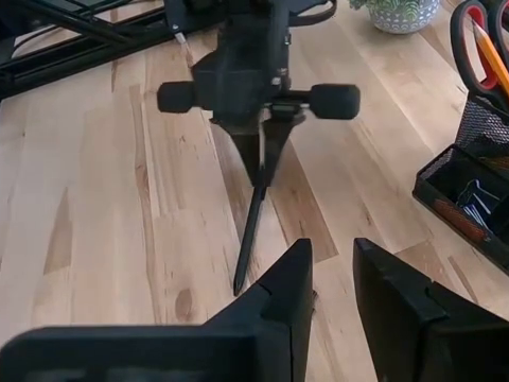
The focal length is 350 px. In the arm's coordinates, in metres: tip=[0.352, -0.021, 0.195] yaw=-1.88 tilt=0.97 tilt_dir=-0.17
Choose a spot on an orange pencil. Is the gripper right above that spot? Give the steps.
Orange pencil: at (485, 44)
Going straight down, the gripper lands at: (370, 355)
Offset right in the picture ~ 0.109 m
Offset up in the picture ~ 0.183 m
Picture right, in the arm's axes = (cos(yaw), sin(yaw)) = (cos(-1.88), sin(-1.88)) = (-0.304, -0.953)
Picture up, in the arm's axes = (-sin(yaw), cos(yaw)) = (0.953, -0.304)
Move = offset right * picture right + offset up * picture up = 0.109 * (-0.304, -0.953) + 0.183 * (0.953, -0.304) = (0.141, -0.160) m
Goal = tip + move = (0.352, -0.021) + (0.141, -0.160) = (0.493, -0.181) m
Distance to move = sqrt(0.141**2 + (-0.160)**2) = 0.213 m
Lined up (within 0.02 m)? 0.213 >= 0.02, so no
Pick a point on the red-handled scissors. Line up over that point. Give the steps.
Red-handled scissors: at (490, 94)
Going straight down, the gripper lands at: (370, 355)
Offset right in the picture ~ 0.113 m
Offset up in the picture ~ 0.163 m
Picture right, in the arm's axes = (cos(yaw), sin(yaw)) = (cos(-1.88), sin(-1.88)) = (-0.304, -0.953)
Picture up, in the arm's axes = (-sin(yaw), cos(yaw)) = (0.953, -0.304)
Move = offset right * picture right + offset up * picture up = 0.113 * (-0.304, -0.953) + 0.163 * (0.953, -0.304) = (0.121, -0.157) m
Goal = tip + move = (0.352, -0.021) + (0.121, -0.157) = (0.473, -0.178) m
Distance to move = sqrt(0.121**2 + (-0.157)**2) = 0.198 m
Lined up before moving (within 0.02 m)? 0.198 >= 0.02, so no
